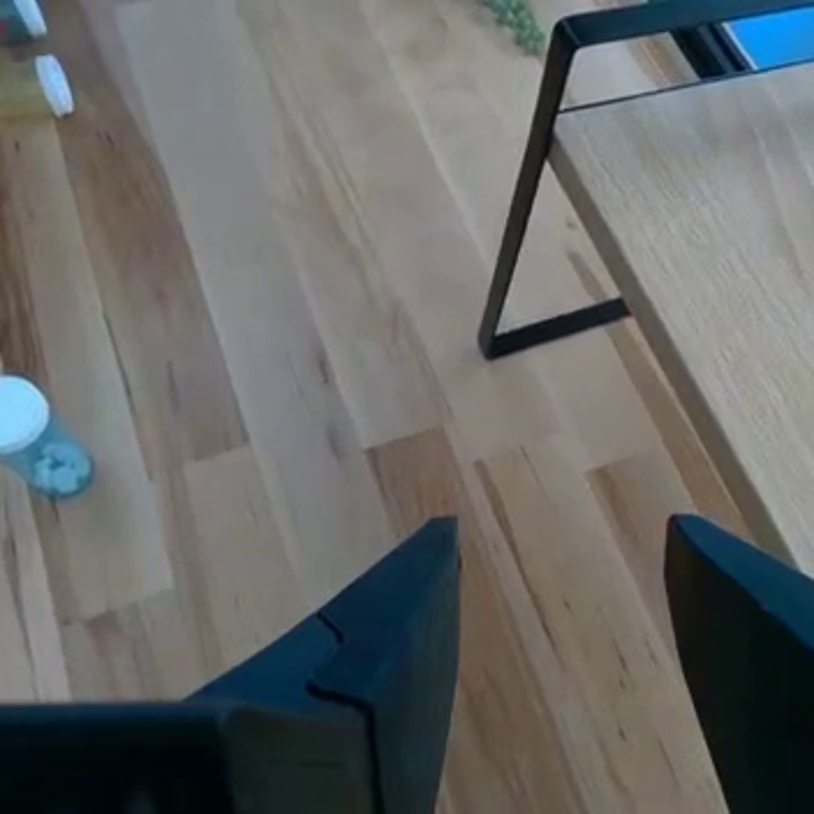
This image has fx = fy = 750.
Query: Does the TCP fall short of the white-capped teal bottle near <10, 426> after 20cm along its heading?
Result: Nope
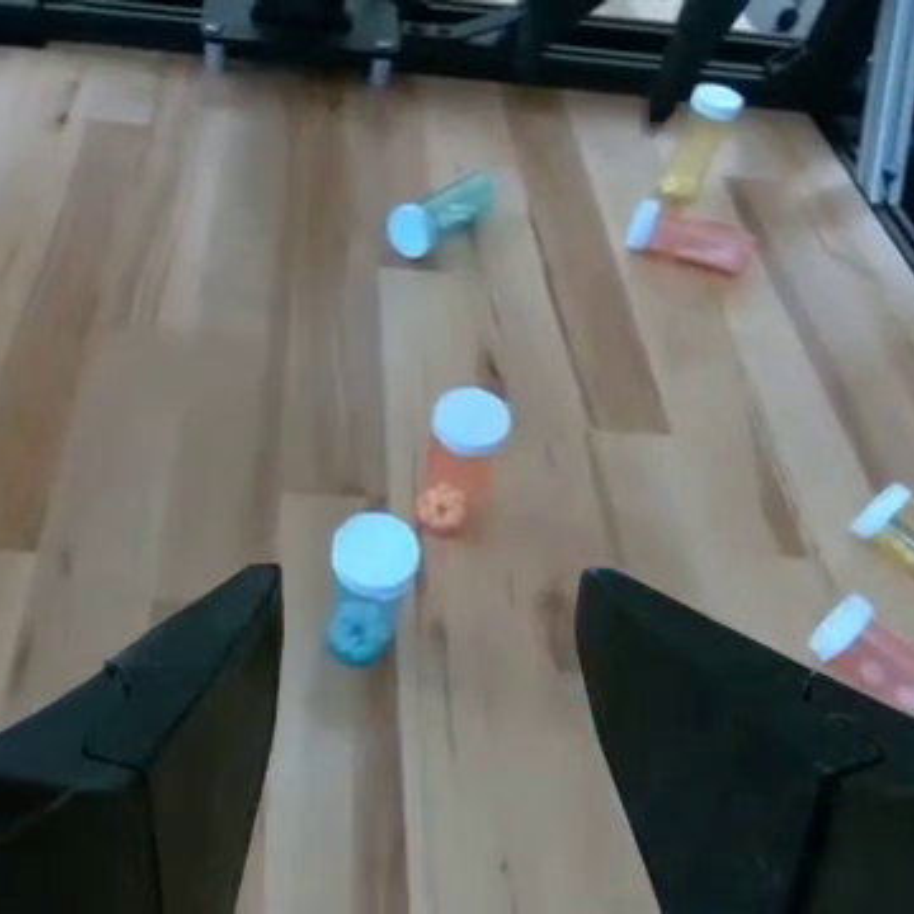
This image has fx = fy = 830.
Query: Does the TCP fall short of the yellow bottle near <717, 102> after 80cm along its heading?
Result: Nope
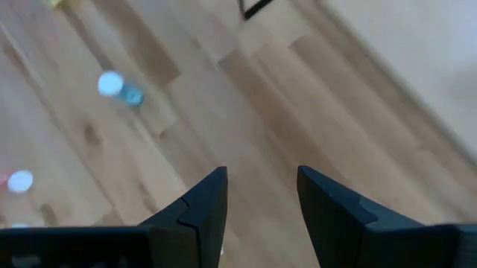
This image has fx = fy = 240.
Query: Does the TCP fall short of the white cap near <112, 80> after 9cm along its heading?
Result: Yep
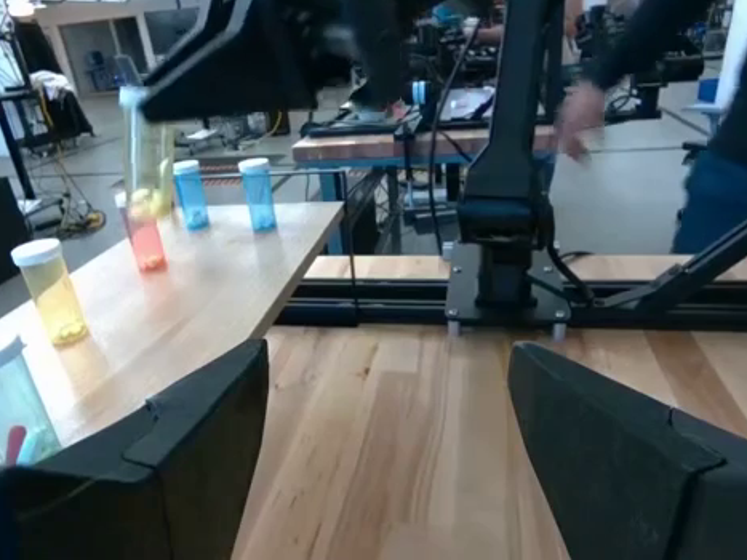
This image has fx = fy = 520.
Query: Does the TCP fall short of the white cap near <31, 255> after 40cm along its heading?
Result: Nope
